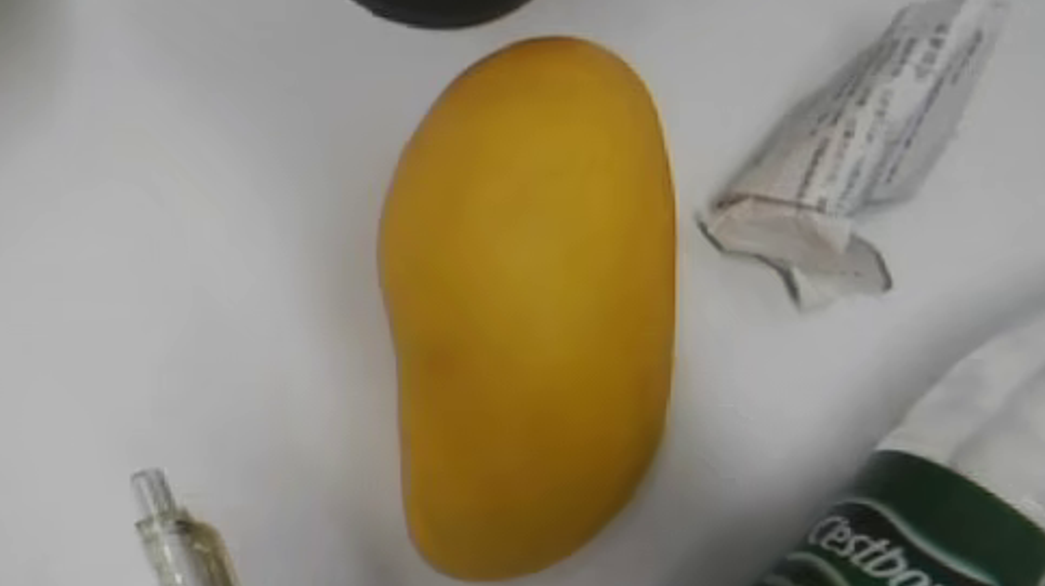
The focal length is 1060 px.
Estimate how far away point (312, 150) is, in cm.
26.2
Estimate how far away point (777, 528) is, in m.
0.260
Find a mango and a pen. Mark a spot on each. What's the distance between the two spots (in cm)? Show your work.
Mango: at (528, 212), depth ≈ 20.6 cm
Pen: at (187, 556), depth ≈ 24.8 cm
Difference in the image plane ≈ 10.4 cm
Depth difference = 24.8 − 20.6 = 4.2 cm
Total distance = √(difference in the image plane² + depth difference²) = √(10.4² + 4.2²) = 11.2 cm
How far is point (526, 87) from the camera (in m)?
0.215
